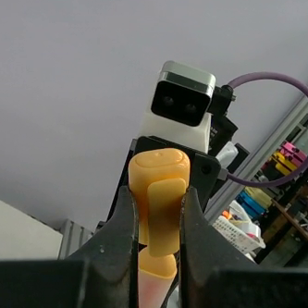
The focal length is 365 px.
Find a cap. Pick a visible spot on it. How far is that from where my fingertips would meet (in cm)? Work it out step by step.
Where the fingertips would meet: at (160, 195), depth ≈ 14.9 cm
Cap: at (159, 195), depth ≈ 13.4 cm
Ahead = object depth - fingertip depth = 13.4 - 14.9 = -1.5 cm
Right of the fingertips ≈ 0.0 cm
Down from the fingertips ≈ -0.2 cm
Straight-line distance = √(ahead² + right² + down²) = √((-1.5)² + 0.0² + (-0.2)²) = 1.5 cm
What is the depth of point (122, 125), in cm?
85.4
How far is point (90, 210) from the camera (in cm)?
91.5
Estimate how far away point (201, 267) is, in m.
0.07
